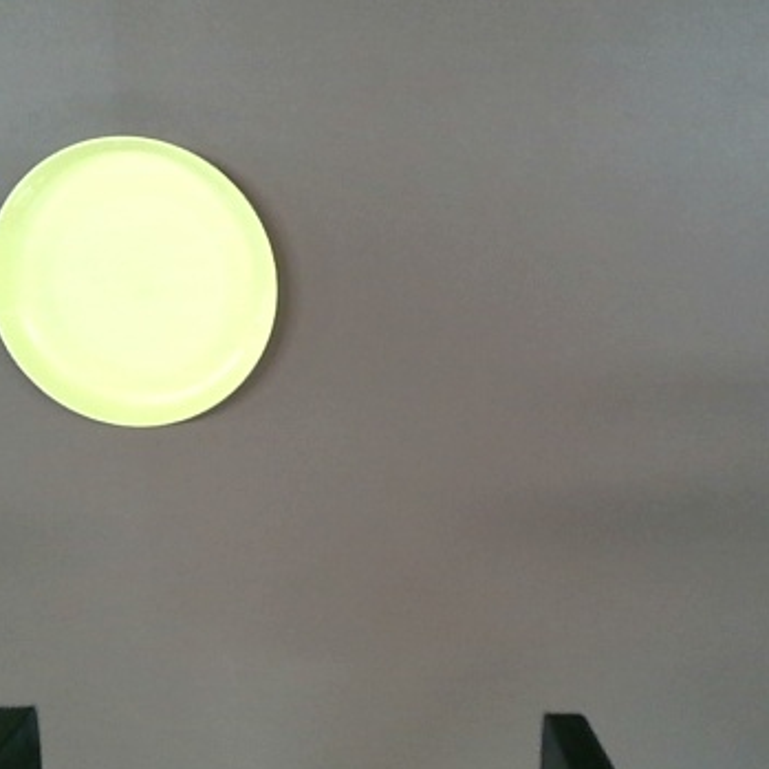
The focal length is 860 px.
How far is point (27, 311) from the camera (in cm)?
55.7
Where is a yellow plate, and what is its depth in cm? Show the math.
Location: (133, 278)
Opposite edges: (132, 137), (132, 426)
Apparent size = 426 - 137 = 289 px
Real size ~ 18.6 cm
Distance = focal length * real size / apparent size = 860 * 18.6 / 289 = 55.3 cm
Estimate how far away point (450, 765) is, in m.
0.663
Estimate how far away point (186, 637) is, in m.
0.631
